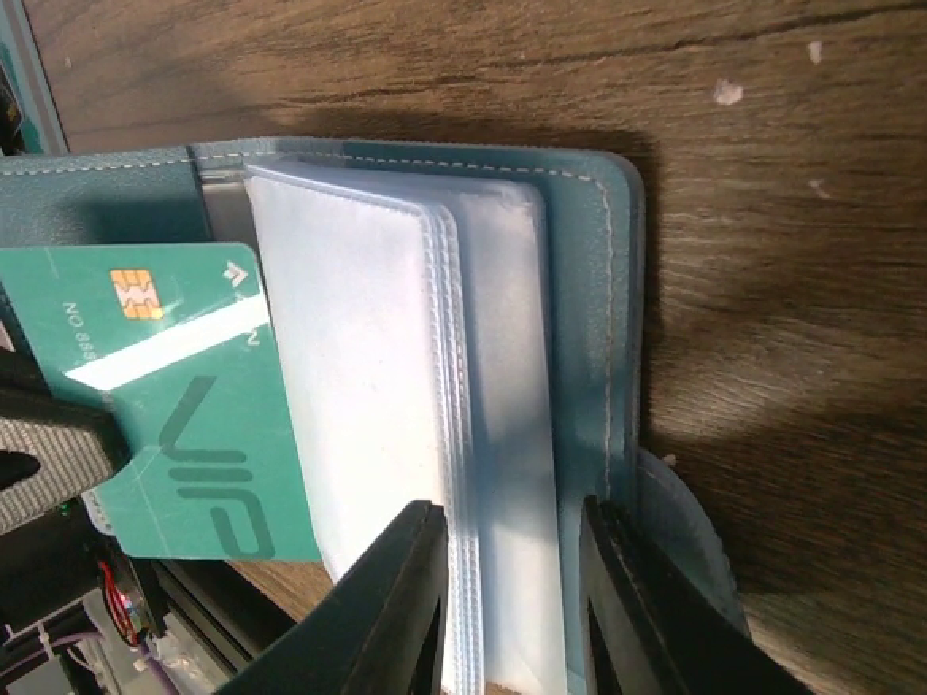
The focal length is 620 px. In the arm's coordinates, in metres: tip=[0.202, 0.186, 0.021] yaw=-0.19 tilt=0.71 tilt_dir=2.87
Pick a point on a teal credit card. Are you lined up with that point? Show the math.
Teal credit card: at (153, 334)
Where the gripper would land, going straight down: (517, 535)
Error right in the image ≈ -0.083 m
Error up in the image ≈ 0.017 m
Image right, in the arm's axes = (cos(yaw), sin(yaw)) = (cos(-0.19), sin(-0.19)) = (0.982, -0.189)
Image up, in the arm's axes = (-sin(yaw), cos(yaw)) = (0.189, 0.982)
Move = error right × image right + error up × image up = -0.083 × (0.982, -0.189) + 0.017 × (0.189, 0.982) = (-0.078, 0.032) m
Target = tip + move = (0.202, 0.186) + (-0.078, 0.032) = (0.124, 0.218) m
Length of the move = √((-0.078)² + 0.032²) = 0.084 m
Lined up (within 0.02 m)? 0.084 ≥ 0.02, so no
